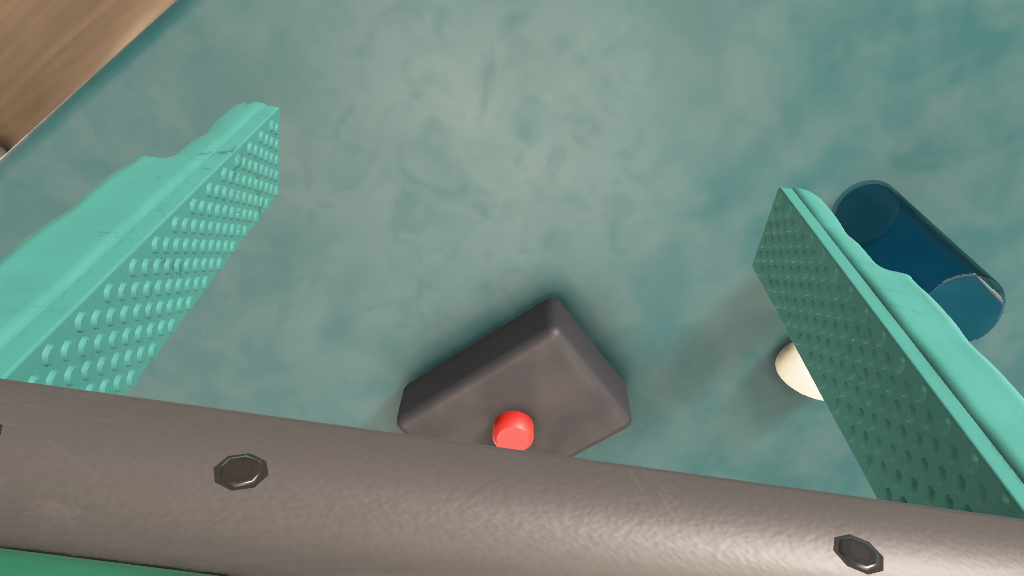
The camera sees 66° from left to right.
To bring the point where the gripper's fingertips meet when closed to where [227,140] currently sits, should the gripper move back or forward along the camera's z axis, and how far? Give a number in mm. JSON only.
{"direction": "back", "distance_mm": 35}

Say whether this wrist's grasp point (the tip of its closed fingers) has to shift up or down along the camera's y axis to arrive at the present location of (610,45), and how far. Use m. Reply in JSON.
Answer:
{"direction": "up", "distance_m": 0.119}

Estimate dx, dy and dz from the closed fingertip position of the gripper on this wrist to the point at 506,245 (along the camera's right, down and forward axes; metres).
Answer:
(-0.007, -0.003, 0.326)

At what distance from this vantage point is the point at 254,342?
57.5 centimetres

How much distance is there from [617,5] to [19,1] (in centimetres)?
110.6

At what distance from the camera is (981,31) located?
0.46 meters

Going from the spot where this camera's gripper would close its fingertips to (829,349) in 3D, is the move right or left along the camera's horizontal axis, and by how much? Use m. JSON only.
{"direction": "right", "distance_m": 0.062}

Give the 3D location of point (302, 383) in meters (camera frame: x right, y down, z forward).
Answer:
(-0.158, 0.072, 0.592)

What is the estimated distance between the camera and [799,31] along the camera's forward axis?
1.516ft

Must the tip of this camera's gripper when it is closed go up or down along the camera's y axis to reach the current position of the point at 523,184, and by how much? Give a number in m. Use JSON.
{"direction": "up", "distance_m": 0.042}

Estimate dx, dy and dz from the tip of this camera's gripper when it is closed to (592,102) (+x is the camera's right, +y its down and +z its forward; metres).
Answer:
(0.046, -0.089, 0.278)

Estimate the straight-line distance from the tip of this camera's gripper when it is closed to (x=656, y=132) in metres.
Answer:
0.31

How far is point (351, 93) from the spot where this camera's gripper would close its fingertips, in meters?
0.31

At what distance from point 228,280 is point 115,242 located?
0.45 metres

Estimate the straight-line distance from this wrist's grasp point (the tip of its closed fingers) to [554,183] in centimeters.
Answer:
30.8

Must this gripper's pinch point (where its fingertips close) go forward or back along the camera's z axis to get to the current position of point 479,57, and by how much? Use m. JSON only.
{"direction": "forward", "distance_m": 0.266}

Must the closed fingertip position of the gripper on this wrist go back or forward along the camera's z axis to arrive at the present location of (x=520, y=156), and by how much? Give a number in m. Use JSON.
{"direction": "forward", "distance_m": 0.296}

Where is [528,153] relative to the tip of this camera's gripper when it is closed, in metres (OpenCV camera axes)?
(0.007, -0.060, 0.295)

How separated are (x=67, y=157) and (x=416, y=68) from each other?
0.24 meters

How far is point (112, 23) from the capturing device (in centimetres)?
118.8
